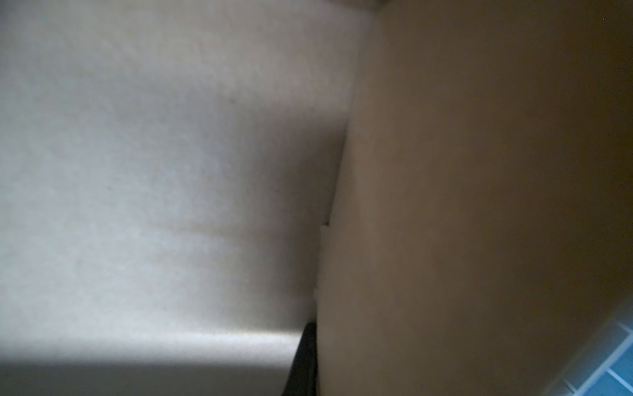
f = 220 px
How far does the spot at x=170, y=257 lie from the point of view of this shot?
about 0.085 metres

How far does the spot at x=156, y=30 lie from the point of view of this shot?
about 0.058 metres

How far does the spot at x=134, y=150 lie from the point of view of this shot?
about 0.069 metres

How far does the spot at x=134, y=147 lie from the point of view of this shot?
about 0.069 metres

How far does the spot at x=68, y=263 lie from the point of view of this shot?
about 0.080 metres

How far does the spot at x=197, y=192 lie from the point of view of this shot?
about 0.077 metres

